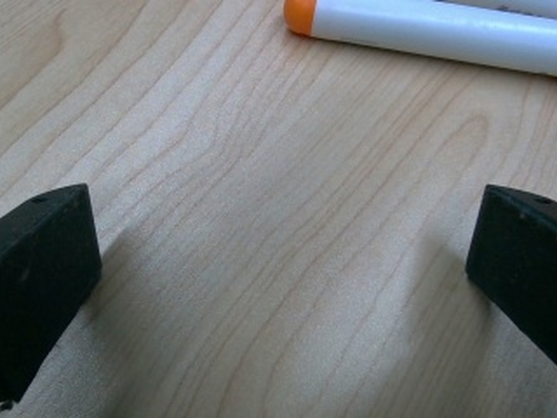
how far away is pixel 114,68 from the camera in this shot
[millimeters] 115 mm
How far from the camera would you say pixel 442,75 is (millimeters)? 122 mm
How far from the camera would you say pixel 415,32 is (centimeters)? 11 cm
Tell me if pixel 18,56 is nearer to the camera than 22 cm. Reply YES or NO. YES
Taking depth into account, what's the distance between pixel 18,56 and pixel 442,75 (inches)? 5 in
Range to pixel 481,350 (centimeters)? 9 cm
